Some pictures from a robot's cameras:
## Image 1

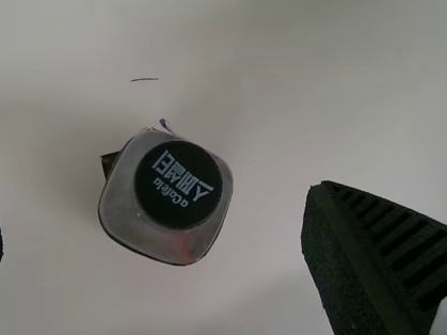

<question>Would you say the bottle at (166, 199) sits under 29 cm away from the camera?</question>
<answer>yes</answer>
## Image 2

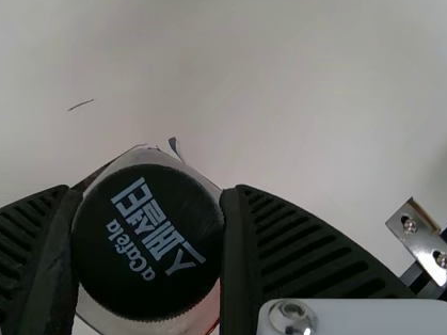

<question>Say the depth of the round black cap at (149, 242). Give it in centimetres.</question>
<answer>approximately 10 cm</answer>
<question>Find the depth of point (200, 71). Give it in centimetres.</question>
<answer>approximately 37 cm</answer>
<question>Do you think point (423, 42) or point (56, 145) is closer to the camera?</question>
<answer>point (56, 145)</answer>
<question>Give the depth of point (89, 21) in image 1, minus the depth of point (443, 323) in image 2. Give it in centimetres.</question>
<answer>27 cm</answer>
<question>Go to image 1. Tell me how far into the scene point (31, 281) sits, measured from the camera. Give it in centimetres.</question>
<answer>approximately 30 cm</answer>
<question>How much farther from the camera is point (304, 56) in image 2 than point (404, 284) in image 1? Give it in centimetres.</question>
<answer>31 cm</answer>
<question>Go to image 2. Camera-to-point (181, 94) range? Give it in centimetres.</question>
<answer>approximately 36 cm</answer>
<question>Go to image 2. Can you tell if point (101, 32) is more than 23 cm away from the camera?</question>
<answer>yes</answer>
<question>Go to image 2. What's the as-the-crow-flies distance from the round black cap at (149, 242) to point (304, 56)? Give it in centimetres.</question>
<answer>approximately 33 cm</answer>
